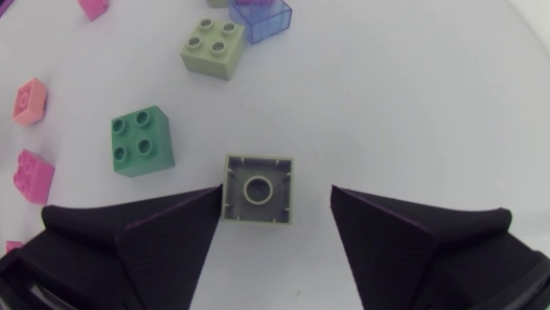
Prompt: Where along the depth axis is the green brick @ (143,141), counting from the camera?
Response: Approx. 4.3in

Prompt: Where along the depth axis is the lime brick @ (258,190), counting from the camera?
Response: Approx. 4.3in

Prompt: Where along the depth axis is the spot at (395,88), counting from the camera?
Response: Approx. 5.8in

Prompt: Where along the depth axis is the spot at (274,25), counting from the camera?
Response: Approx. 5.5in

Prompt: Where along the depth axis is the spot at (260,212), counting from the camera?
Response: Approx. 4.2in

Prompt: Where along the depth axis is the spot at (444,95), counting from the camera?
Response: Approx. 5.9in

